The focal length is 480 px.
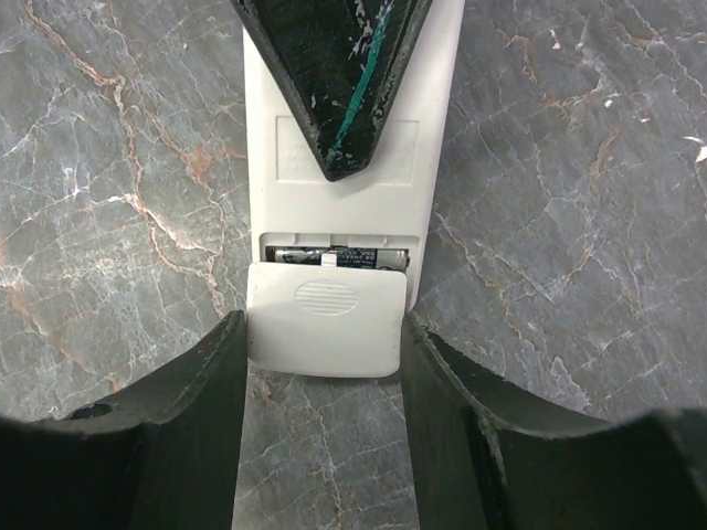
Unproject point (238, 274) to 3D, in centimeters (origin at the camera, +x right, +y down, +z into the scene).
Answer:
(-4.2, 0.3, 17.1)

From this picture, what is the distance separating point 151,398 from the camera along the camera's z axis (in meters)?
0.080

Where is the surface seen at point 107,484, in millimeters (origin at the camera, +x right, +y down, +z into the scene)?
(-28, 25, 52)

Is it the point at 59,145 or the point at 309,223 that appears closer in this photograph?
the point at 309,223

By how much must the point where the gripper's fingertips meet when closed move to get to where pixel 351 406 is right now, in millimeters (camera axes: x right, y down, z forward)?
(8, 32, 18)

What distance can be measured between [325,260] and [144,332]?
0.072 meters

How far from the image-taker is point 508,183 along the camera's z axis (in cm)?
18.6

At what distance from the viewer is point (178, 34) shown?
0.185 metres

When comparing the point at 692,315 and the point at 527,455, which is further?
the point at 692,315

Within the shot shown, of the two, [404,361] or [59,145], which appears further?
[59,145]

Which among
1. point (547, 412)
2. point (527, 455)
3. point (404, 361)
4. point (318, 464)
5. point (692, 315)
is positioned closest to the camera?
point (527, 455)

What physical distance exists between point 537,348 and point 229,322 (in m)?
0.112

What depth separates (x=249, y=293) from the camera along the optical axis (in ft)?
0.478

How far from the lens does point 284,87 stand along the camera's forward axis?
11.0 centimetres

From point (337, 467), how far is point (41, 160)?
0.155 m

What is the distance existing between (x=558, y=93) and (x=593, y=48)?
0.027 meters

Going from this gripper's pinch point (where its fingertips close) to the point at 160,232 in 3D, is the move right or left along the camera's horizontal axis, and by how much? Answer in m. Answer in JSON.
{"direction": "left", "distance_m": 0.062}

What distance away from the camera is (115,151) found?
175 mm

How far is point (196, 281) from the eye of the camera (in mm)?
169

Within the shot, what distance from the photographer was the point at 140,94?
0.180 m

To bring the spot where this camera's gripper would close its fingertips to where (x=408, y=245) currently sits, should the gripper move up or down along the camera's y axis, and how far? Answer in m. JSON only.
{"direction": "up", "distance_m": 0.023}

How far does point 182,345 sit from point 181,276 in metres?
0.024

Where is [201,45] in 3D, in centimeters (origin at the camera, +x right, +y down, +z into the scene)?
(-6.0, -8.6, 18.5)

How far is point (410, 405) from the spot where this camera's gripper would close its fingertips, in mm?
39

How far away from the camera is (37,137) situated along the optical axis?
17.3 cm

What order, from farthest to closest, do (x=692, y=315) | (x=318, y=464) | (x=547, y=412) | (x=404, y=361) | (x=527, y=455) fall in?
1. (x=692, y=315)
2. (x=318, y=464)
3. (x=404, y=361)
4. (x=547, y=412)
5. (x=527, y=455)

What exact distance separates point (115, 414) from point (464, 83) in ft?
0.572
